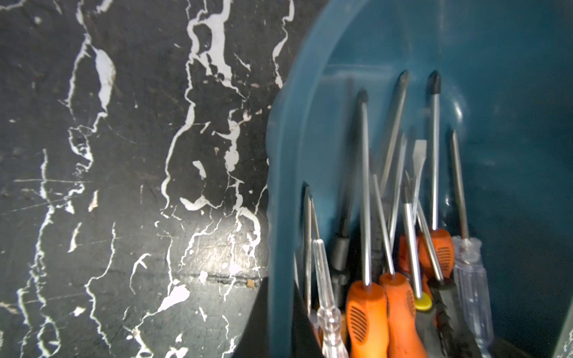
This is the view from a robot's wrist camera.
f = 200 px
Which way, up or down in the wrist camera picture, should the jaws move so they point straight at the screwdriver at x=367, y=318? Down, in the camera frame.
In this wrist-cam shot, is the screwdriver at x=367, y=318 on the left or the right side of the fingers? It's right for the screwdriver at x=367, y=318.
